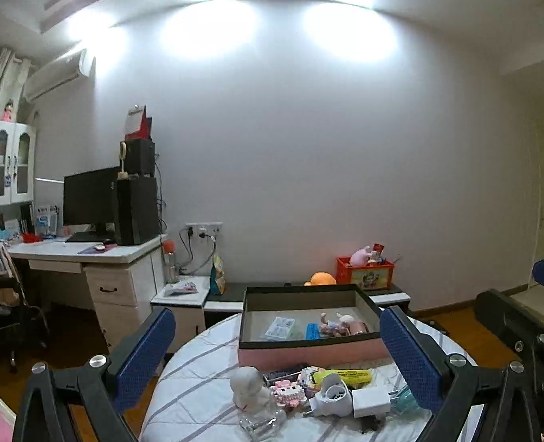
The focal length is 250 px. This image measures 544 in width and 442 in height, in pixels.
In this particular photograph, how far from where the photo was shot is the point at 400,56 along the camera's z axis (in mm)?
1426

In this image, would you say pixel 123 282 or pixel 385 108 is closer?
pixel 123 282

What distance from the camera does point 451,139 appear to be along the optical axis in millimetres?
1518

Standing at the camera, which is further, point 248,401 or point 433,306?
point 433,306

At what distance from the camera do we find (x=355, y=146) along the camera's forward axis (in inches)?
59.13

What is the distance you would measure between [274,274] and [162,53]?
5.840 feet

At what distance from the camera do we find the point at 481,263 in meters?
1.647

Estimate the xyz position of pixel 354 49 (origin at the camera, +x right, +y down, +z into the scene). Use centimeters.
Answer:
(59.0, -126.9, 141.4)

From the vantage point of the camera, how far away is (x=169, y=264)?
139.4 centimetres

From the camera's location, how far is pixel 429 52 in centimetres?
141.9

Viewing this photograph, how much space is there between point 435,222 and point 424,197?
0.226 m

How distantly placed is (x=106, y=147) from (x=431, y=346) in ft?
6.357

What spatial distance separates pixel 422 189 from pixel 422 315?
40.31 inches

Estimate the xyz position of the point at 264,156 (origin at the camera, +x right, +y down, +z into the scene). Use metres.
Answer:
(-0.044, -0.399, 1.486)

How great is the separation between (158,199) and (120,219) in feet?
1.177

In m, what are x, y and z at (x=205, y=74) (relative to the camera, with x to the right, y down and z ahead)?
(-0.442, -0.983, 1.404)

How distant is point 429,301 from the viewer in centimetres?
165.6

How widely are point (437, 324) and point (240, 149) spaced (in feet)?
6.434

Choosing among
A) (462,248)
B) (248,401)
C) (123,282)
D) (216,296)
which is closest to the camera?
(248,401)

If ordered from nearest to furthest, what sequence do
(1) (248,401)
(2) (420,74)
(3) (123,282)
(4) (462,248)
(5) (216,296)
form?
(1) (248,401) < (3) (123,282) < (5) (216,296) < (2) (420,74) < (4) (462,248)

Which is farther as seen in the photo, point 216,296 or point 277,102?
point 277,102

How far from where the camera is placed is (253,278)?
1.569 meters

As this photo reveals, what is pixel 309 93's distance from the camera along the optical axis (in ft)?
4.753
